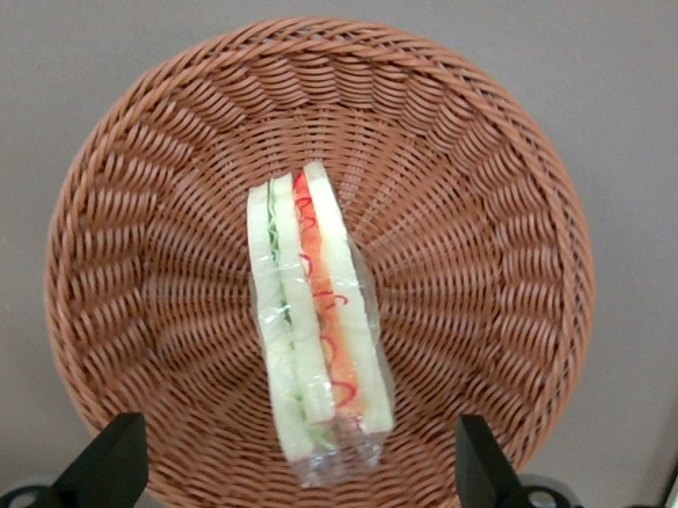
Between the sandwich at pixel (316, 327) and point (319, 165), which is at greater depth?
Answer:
point (319, 165)
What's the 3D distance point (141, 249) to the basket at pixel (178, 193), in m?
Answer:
0.042
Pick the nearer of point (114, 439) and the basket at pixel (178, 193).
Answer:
point (114, 439)
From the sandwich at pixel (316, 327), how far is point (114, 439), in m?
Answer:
0.116
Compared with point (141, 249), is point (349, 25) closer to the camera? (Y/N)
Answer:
Y
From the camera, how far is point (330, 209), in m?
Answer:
0.268
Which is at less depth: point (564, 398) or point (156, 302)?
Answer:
point (564, 398)
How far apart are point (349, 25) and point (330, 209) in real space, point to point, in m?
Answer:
0.090
